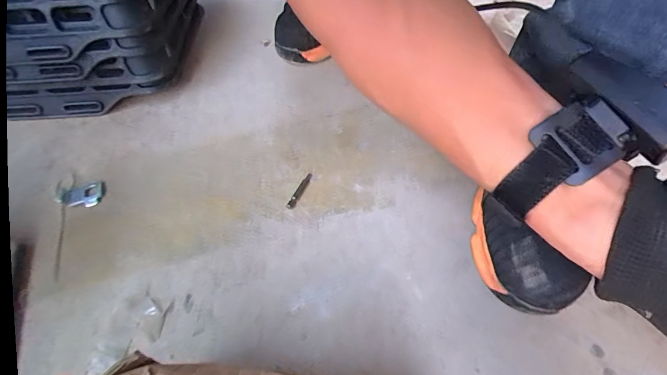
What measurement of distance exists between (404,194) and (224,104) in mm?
271

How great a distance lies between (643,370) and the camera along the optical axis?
291mm

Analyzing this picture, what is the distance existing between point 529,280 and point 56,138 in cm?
53.9

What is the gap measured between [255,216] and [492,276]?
0.763ft

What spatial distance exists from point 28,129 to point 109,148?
5.26 inches

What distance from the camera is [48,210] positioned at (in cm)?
37.7

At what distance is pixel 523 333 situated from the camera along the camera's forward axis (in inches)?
12.11

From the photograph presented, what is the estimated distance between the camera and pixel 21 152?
44.9cm

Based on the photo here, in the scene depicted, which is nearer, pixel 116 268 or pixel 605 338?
pixel 605 338

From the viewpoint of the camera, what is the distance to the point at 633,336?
30.5cm

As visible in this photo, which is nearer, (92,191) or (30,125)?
(92,191)

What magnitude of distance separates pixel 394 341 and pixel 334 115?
283mm

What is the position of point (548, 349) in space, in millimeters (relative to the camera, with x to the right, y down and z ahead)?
(176, 133, 300)

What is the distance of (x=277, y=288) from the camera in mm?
335

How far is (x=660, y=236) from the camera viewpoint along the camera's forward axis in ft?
0.511

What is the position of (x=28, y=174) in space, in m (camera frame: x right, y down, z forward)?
(-0.364, -0.015, 0.437)

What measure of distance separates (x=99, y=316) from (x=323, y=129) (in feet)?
0.989

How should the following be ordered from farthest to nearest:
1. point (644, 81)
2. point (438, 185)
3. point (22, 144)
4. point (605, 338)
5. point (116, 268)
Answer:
point (22, 144), point (438, 185), point (116, 268), point (605, 338), point (644, 81)

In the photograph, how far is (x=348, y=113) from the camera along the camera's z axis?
47.7 cm

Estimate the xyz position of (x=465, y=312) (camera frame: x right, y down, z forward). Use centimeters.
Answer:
(11.5, 10.9, 32.0)

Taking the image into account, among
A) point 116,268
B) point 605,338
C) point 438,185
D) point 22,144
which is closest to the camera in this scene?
point 605,338

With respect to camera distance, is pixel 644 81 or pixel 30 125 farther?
pixel 30 125

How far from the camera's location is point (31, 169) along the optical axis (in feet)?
1.431
